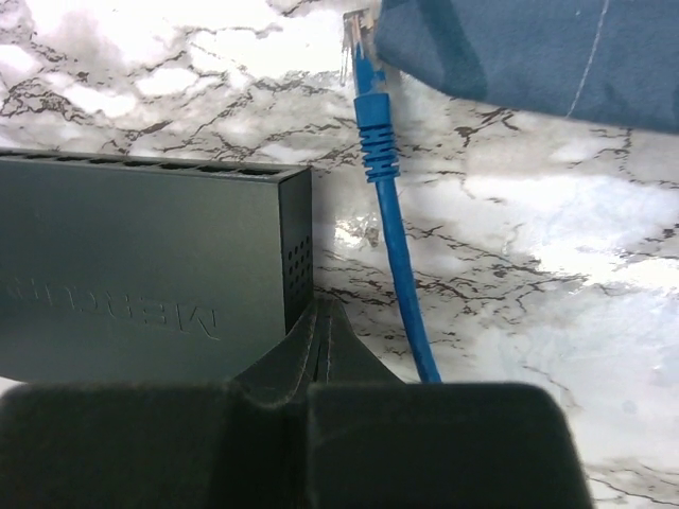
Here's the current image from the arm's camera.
Input: Find the blue plug and give the pixel. Answer 'None' if you can't see it.
Output: [361, 49]
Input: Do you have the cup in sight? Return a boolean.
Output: false
Input: How far from the camera would you say the switch at [138, 265] is? Answer 'None' if you can't see it.
Output: 13.7 cm
